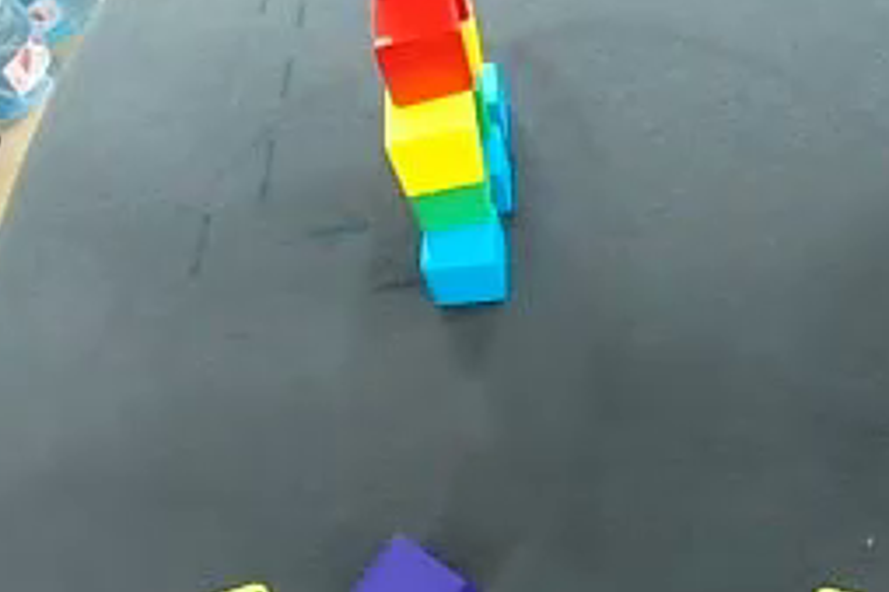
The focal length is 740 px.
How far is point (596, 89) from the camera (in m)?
0.37
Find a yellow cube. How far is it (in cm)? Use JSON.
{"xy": [428, 138], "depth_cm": 25.1}
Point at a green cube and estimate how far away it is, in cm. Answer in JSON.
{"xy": [460, 208], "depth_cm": 28.7}
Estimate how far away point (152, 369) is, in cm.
32.6
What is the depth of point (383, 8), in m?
0.24
